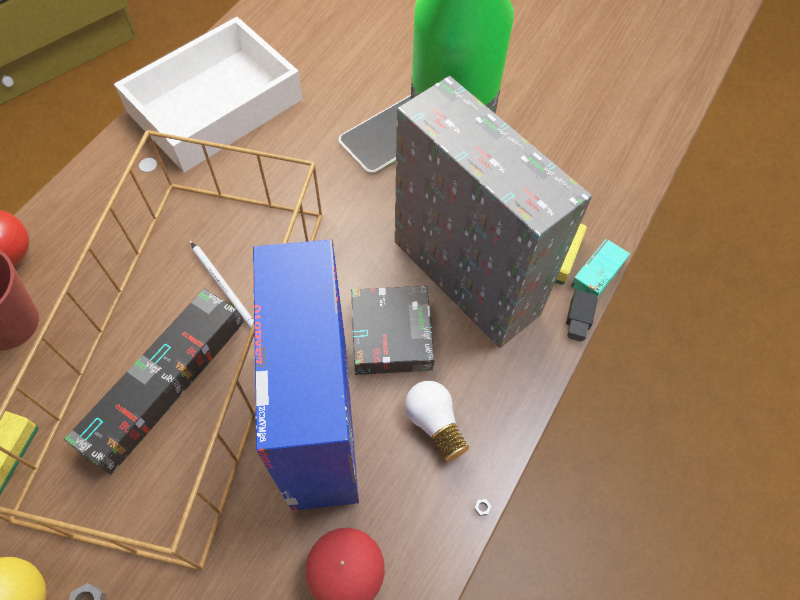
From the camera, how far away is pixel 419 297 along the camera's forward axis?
0.705 m

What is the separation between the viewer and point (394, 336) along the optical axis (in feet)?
2.244

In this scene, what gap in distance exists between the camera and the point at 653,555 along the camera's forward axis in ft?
4.774

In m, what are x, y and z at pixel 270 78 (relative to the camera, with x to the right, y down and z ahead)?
(-0.165, -0.282, 0.880)

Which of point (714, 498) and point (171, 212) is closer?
point (171, 212)

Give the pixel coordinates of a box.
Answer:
[155,382]

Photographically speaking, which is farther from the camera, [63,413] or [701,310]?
[701,310]

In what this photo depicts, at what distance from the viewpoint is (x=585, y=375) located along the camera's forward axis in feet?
5.400

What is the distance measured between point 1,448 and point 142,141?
0.323 metres

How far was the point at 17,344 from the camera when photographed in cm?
69.9

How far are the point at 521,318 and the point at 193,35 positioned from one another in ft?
6.156

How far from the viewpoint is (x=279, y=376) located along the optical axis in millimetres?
483

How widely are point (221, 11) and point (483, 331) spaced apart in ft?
6.243

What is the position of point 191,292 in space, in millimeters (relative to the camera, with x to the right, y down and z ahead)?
(-222, -8, 735)

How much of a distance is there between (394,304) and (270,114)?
12.33 inches

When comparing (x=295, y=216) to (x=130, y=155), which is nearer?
(x=295, y=216)

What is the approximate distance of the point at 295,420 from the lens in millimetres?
468

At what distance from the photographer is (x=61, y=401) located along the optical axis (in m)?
0.676
